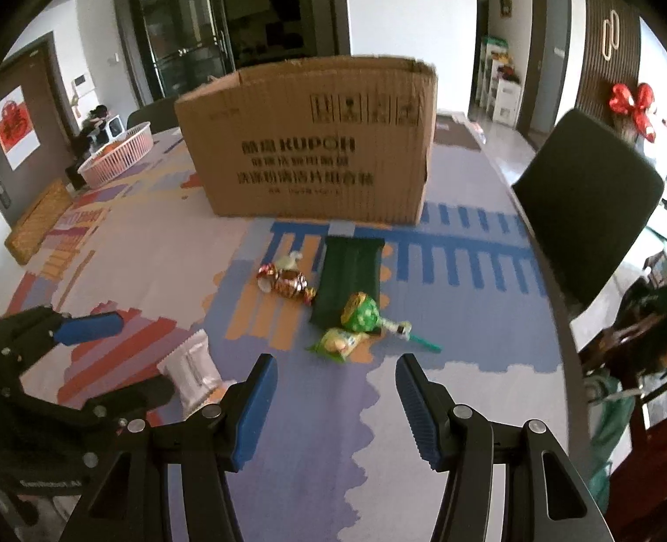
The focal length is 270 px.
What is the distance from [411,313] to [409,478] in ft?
0.394

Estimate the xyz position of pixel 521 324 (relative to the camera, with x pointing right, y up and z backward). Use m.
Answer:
(0.154, -0.042, -0.180)

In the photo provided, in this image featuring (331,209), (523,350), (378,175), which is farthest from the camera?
(331,209)

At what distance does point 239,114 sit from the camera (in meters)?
0.190

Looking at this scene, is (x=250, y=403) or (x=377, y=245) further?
(x=377, y=245)

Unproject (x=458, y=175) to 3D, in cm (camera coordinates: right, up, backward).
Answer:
(16.8, 13.2, -32.3)

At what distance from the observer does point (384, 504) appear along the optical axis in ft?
0.371

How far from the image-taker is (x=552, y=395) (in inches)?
5.41

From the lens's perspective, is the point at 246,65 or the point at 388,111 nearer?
the point at 388,111

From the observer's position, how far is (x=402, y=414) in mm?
151

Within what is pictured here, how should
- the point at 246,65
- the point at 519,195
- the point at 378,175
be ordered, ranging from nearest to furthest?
the point at 378,175
the point at 519,195
the point at 246,65

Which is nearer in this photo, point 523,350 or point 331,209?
point 523,350

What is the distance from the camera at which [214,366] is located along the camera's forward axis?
167mm

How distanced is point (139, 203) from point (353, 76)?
1.329 ft

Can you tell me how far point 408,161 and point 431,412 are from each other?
0.616ft

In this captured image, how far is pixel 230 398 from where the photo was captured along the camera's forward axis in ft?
0.265

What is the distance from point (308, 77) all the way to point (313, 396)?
224 millimetres

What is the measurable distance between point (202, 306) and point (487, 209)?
31.8cm

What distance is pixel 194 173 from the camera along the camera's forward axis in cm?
39.8

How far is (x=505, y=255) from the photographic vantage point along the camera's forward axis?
22.7 cm

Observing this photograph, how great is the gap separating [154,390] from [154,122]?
1.036 m

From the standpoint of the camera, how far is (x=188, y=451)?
53 millimetres

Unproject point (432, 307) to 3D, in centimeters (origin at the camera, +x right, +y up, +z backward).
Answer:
(7.7, -2.8, -20.0)
